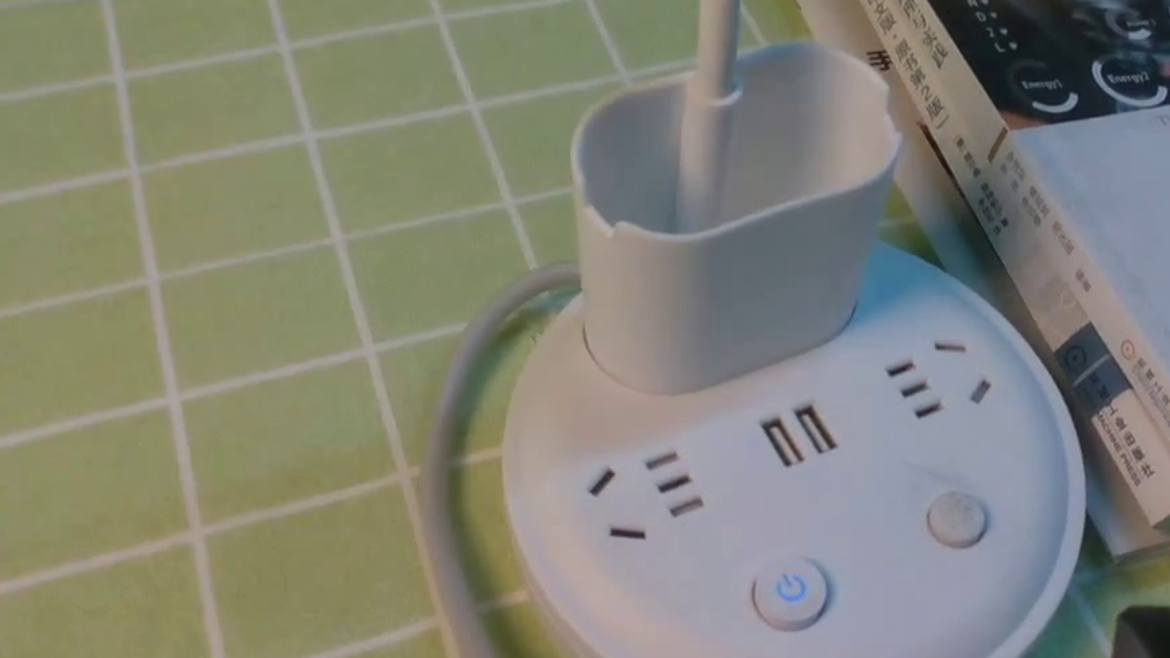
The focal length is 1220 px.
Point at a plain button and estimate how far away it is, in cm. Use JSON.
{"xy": [954, 518], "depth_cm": 27.2}
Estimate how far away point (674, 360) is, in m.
0.275
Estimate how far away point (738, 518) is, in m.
0.270
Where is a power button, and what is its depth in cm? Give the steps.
Pixel: (791, 592)
Endpoints: (759, 610), (825, 577)
Span in pixels = √((825 − 759)² + (610 − 577)²) = 74 px
Real span ≈ 1.6 cm
Distance from the camera = focal length × real span ÷ span in pixels = 1220 × 1.6 ÷ 74 = 26.4 cm
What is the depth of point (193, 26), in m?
0.390
